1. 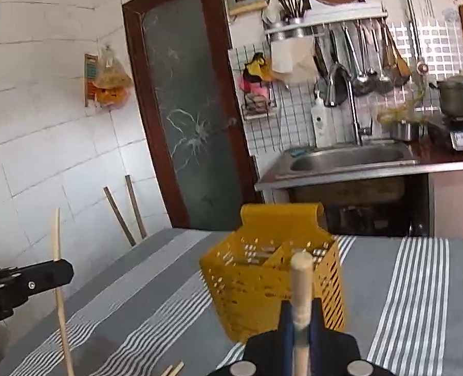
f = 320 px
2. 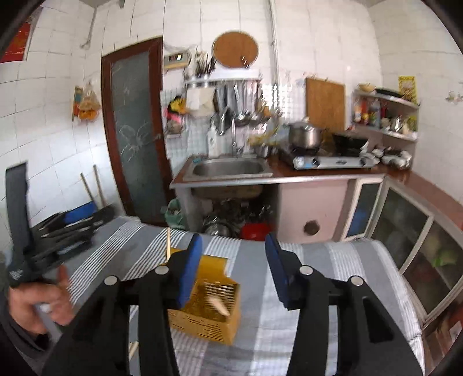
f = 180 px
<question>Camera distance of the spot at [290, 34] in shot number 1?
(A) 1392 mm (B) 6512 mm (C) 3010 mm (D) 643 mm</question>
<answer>A</answer>
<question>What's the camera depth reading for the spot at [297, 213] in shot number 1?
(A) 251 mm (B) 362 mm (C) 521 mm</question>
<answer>B</answer>
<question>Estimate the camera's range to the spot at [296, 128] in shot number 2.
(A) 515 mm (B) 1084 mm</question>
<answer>B</answer>
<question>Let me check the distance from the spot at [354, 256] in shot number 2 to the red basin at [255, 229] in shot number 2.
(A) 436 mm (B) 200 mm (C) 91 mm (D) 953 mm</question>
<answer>D</answer>
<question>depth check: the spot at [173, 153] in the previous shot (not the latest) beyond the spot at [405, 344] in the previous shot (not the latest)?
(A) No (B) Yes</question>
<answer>B</answer>
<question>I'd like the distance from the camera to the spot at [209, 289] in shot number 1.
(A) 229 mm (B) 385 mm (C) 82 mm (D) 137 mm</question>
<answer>B</answer>
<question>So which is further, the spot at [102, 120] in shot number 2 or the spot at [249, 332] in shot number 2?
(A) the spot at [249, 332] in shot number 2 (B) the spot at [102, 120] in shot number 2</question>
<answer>B</answer>
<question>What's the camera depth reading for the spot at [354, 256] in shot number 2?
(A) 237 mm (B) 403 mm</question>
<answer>B</answer>
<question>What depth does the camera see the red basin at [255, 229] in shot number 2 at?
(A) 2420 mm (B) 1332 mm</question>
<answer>B</answer>
